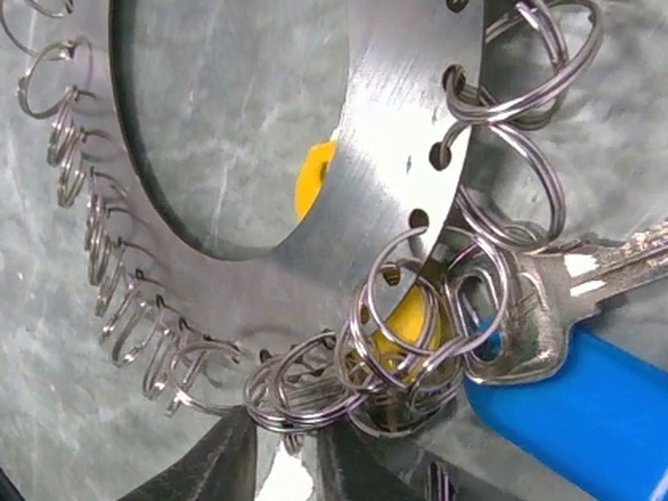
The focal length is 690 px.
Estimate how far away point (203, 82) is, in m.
0.16
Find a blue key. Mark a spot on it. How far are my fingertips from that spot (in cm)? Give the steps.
Where the fingertips would meet: pixel (286, 422), depth ≈ 14.9 cm
Blue key: pixel (636, 434), depth ≈ 9.9 cm
Forward = object depth - fingertip depth = 9.9 - 14.9 = -5.0 cm
Right of the fingertips ≈ 5.2 cm
Down from the fingertips ≈ -0.4 cm
Straight-line distance = √(forward² + right² + down²) = √((-5.0)² + 5.2² + (-0.4)²) = 7.2 cm
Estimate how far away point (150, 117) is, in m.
0.18
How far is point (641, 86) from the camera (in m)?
0.09
